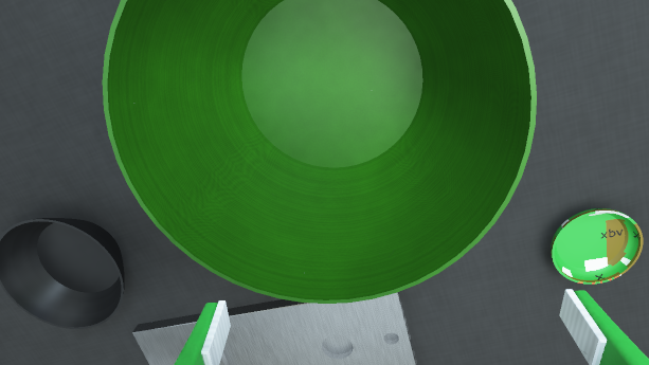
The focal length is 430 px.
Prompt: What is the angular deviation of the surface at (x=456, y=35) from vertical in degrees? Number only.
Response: 24

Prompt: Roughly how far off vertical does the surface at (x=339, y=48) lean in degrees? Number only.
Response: 90

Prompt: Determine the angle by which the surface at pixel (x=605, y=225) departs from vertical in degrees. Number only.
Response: 90

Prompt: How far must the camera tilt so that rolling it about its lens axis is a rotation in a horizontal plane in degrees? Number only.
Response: 25

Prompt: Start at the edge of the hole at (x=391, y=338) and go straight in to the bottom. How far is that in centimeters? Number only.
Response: 0.4

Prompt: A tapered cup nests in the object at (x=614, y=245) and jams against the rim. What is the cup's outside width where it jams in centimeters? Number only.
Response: 5.4

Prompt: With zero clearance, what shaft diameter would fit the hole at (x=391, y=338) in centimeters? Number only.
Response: 1.1

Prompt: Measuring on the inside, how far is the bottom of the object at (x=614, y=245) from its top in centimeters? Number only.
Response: 0.9

